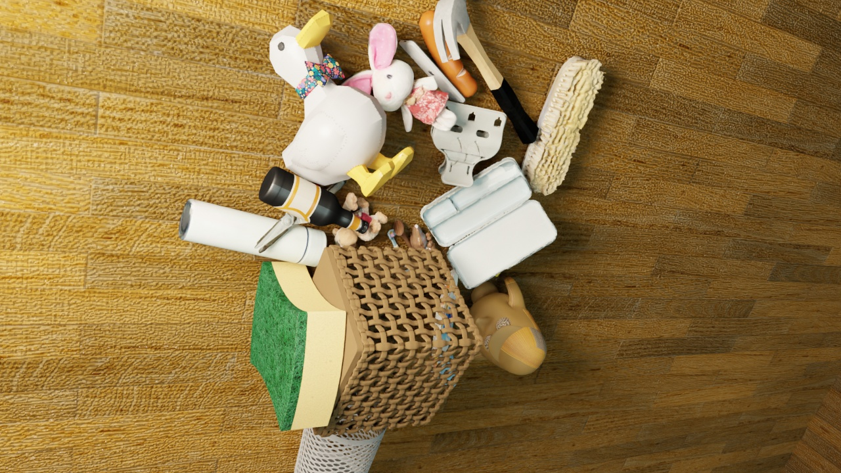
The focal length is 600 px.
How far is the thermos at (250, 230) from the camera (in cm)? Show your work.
Edges: (180, 218), (322, 252)
Actual size across the line of sight ≈ 23.8 cm
Size in pixels = √((322 − 180)² + (252 − 218)²) = 146 px
Distance from the camera = focal length × actual size / size in pixels = 600 × 23.8 / 146 = 97.8 cm
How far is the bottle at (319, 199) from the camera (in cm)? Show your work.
Edges: (262, 182), (367, 228)
Actual size across the line of sight ≈ 18.2 cm
Size in pixels = √((367 − 262)² + (228 − 182)²) = 115 px
Distance from the camera = focal length × actual size / size in pixels = 600 × 18.2 / 115 = 95.0 cm
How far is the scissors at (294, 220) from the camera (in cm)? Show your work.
Edges: (254, 248), (342, 181)
Actual size across the line of sight ≈ 18.2 cm
Size in pixels = √((342 − 254)² + (248 − 181)²) = 111 px
Distance from the camera = focal length × actual size / size in pixels = 600 × 18.2 / 111 = 98.4 cm
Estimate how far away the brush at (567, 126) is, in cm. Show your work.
Edges: (588, 59), (535, 192)
Actual size across the line of sight ≈ 27.5 cm
Size in pixels = √((588 − 535)² + (192 − 59)²) = 143 px
Distance from the camera = focal length × actual size / size in pixels = 600 × 27.5 / 143 = 115.4 cm
